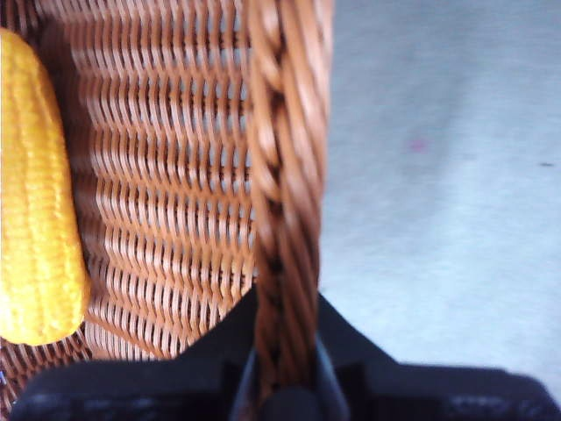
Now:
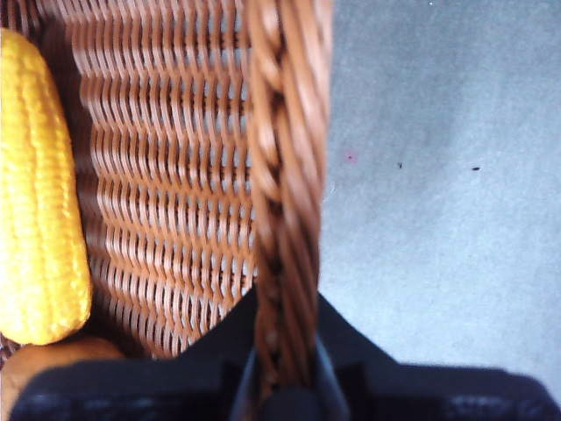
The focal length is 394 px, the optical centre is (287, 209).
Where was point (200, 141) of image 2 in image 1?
moved
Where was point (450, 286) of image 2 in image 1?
[508, 283]
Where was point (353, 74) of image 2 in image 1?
[425, 59]
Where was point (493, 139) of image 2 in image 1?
out of view
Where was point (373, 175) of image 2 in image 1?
[438, 166]
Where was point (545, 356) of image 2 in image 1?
out of view
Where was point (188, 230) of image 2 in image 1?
moved
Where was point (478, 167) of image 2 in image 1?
[547, 163]
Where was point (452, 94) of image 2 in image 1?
[527, 86]
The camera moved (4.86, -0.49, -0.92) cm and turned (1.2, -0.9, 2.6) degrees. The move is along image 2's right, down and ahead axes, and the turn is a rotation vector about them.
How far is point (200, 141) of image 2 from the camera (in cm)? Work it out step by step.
Same point in image 1: it moved, so can't triangulate
Depth by eye ≈ 17.3 cm
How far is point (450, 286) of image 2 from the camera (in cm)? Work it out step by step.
Same point in image 1: (508, 283)
Lens distortion: small
Without the rotation = (508, 283) rotated by (-1.2, 0.9, -2.6) degrees = (520, 282)
Disparity in x = 520 − 450 = 70 px
Pixels from centre = 520 − 287 = 233 px
Depth = (focal length × move right − pixels from centre × move ahead) / disparity = (394 × 4.86 − 233 × (-0.92)) / 70 = (1914.84 − (-214.36)) / 70 = 2129.2 / 70 = 30.4 cm
